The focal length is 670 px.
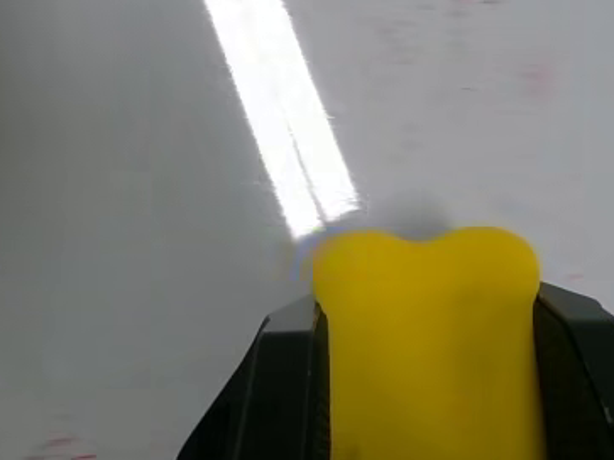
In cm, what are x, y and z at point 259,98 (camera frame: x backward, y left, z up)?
(-12.1, 0.8, 2.3)

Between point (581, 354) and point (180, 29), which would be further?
point (180, 29)

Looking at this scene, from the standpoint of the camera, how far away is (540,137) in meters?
0.124

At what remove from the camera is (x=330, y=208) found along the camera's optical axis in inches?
4.65

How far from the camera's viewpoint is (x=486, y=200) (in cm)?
12.0

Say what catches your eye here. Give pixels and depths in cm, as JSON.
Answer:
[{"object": "eraser", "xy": [435, 440], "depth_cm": 7.9}]

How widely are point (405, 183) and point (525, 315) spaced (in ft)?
0.135

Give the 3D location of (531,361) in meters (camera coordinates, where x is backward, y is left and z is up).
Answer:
(-0.083, -0.029, -0.017)

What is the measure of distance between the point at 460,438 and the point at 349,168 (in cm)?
5.6

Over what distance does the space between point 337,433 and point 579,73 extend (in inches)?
3.45

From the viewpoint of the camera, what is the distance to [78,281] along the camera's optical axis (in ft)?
0.369

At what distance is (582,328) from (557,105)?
6.3 cm

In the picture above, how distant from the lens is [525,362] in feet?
0.273

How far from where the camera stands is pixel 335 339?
0.280 ft

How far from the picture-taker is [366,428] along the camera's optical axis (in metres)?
0.080

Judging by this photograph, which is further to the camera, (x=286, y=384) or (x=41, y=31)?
(x=41, y=31)

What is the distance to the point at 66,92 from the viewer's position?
11.9 cm

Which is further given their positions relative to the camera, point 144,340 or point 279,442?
point 144,340
